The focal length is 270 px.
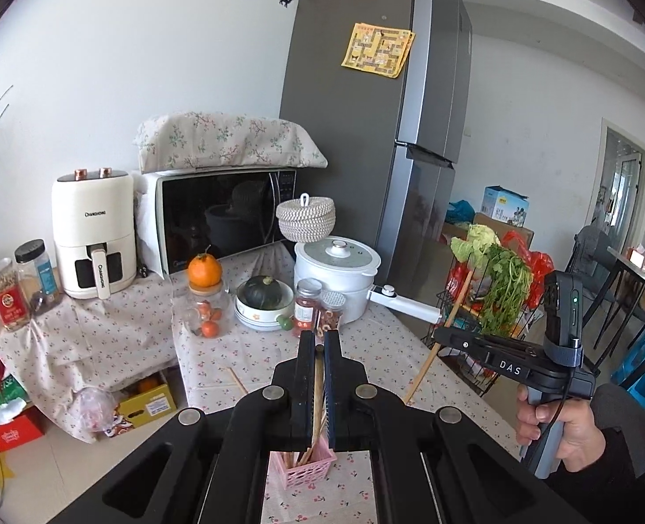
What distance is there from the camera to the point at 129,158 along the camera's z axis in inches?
26.34

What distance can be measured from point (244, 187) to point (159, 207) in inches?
10.07

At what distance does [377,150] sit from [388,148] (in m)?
0.04

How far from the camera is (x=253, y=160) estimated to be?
0.69 metres

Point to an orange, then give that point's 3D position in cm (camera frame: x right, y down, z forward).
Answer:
(205,271), at (-26.2, 2.1, 56.7)

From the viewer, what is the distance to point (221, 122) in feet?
1.84

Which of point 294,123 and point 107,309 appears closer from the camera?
point 107,309

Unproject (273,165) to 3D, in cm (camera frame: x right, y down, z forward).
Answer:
(-14.3, -28.5, 75.4)

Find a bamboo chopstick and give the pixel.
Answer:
(317, 384)

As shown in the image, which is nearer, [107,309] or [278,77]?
[107,309]

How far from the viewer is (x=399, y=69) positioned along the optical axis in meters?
0.70

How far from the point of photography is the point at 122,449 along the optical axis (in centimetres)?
48.7

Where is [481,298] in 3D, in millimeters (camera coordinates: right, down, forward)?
(452, 101, 673)

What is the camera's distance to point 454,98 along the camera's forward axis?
3.303 ft

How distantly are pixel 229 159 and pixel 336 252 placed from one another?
14.78 inches

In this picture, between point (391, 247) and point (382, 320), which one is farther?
point (391, 247)

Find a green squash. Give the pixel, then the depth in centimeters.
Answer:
[262, 296], 66.6 centimeters

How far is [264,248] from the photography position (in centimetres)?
94.4

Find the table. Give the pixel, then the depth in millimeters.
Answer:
[372, 347], 684 millimeters

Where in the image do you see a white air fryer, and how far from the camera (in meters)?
(94, 232), 0.455 meters

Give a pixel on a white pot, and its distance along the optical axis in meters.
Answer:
[336,280], 0.667 meters

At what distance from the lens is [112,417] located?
44.9cm

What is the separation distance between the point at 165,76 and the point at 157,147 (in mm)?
485
